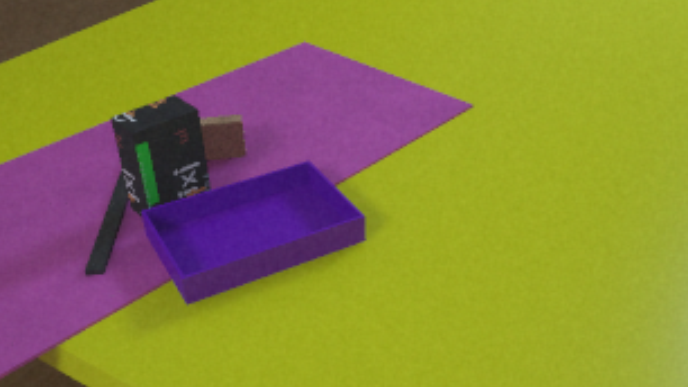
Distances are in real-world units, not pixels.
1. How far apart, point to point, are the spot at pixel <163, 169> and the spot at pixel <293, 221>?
3.7 in.
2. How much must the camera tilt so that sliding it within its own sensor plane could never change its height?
57 deg.
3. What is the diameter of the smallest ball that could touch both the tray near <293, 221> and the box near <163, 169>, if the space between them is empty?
0.3 in.
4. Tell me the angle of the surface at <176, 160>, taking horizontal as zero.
90 deg.
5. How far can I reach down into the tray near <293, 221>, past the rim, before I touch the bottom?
0.7 in.
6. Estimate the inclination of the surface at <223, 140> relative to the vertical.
0 deg.
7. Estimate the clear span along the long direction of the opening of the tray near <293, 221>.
4.7 in.
